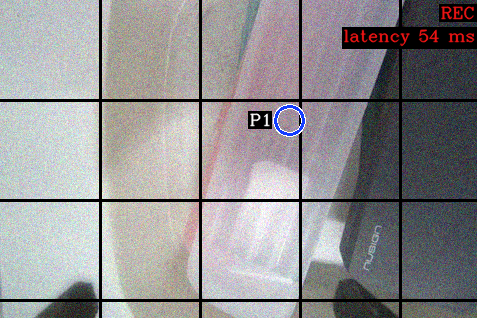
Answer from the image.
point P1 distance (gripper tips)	3.9 in
